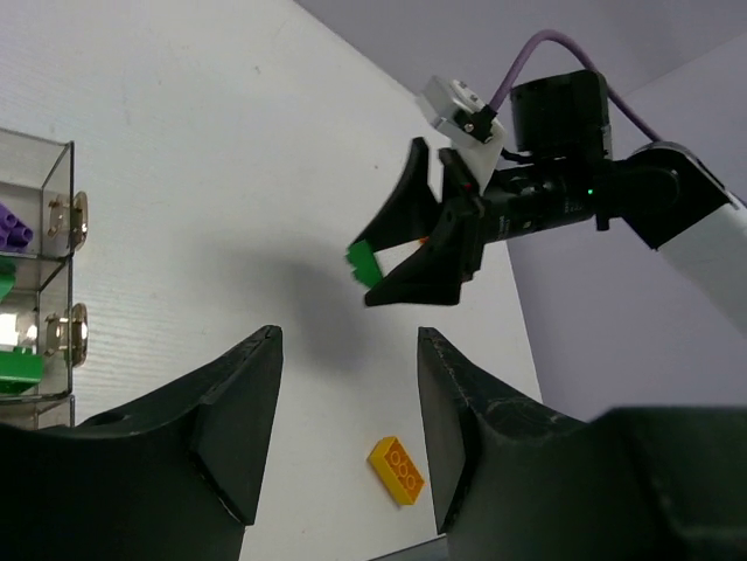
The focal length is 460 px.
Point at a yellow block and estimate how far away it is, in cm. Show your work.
Pixel: (390, 461)
Endpoints: (378, 443), (416, 499)
Span in the image = sqrt((416 - 378)^2 + (499 - 443)^2) = 68 px
Real span: about 7.0 cm
Depth = focal length * real span / span in the image = 460 * 7.0 / 68 = 47.4 cm
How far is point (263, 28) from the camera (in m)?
0.568
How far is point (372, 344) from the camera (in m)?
0.533
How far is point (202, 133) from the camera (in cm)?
44.7
